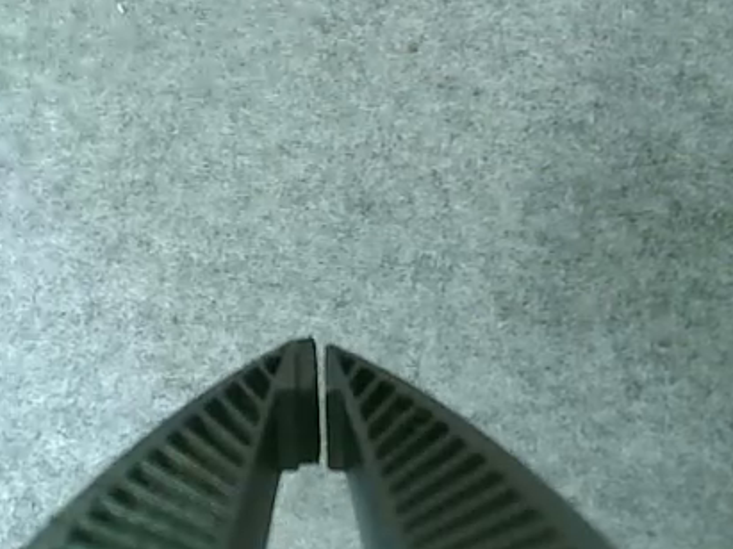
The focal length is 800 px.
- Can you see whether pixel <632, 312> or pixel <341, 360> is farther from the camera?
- Pixel <632, 312>
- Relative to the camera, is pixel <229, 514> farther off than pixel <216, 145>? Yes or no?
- No
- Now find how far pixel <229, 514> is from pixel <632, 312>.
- 8.5 inches
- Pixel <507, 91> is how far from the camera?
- 11.7 inches
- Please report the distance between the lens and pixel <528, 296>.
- 11.1 inches
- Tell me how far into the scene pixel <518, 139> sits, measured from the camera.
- 11.5 inches
